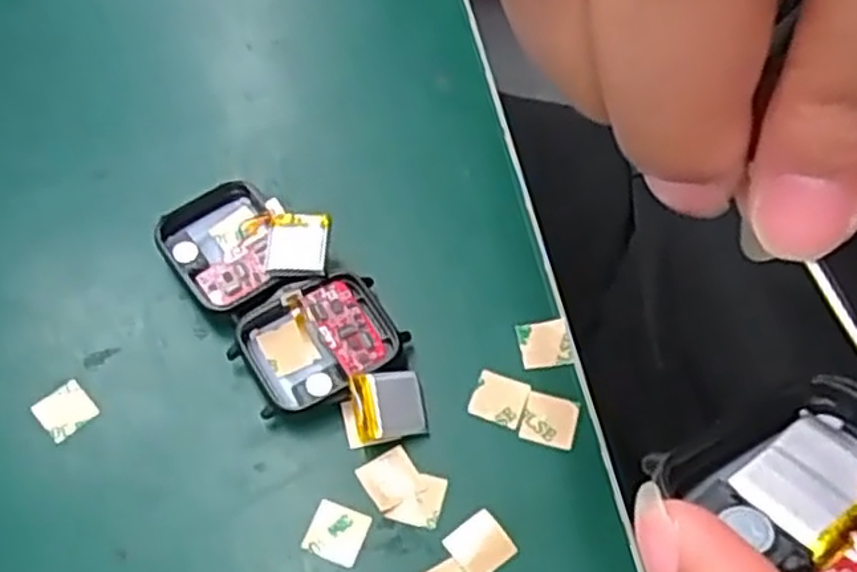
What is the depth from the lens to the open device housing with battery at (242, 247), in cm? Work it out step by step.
Edge pixels: (176, 276), (326, 214)
Real size across the view ≈ 5.2 cm
Size in pixels = √((326 − 176)² + (276 − 214)²) = 162 px
Focal length ≈ 870 px
Depth = focal length × real size ÷ size in pixels = 870 × 5.2 ÷ 162 = 27.9 cm
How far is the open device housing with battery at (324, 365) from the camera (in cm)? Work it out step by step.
Edge pixels: (228, 355), (408, 355)
Real size across the view ≈ 5.3 cm
Size in pixels = 408 − 228 = 180 px
Depth = focal length × real size ÷ size in pixels = 870 × 5.3 ÷ 180 = 25.6 cm
